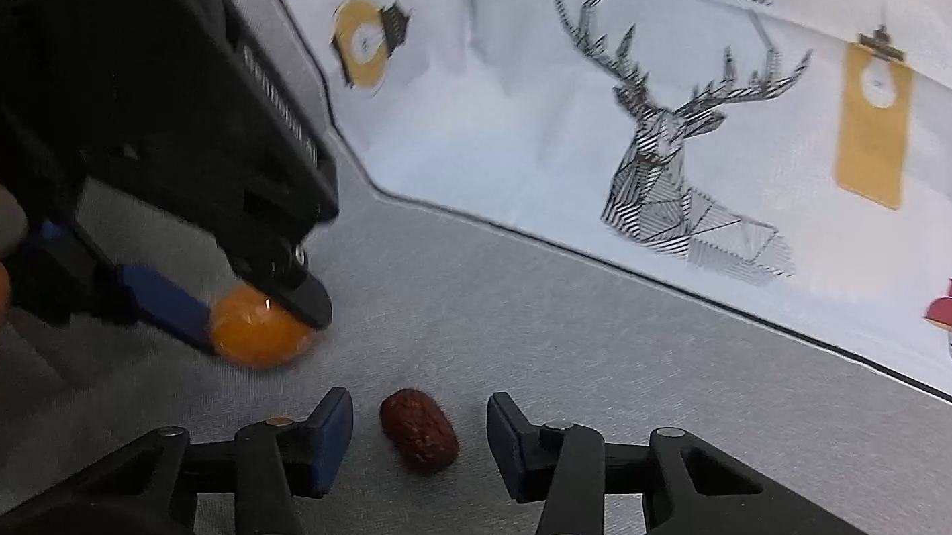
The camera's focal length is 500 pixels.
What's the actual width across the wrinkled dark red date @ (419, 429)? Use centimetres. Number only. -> 2.1
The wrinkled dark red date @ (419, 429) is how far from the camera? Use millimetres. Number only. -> 169
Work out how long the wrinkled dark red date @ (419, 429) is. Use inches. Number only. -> 1.3
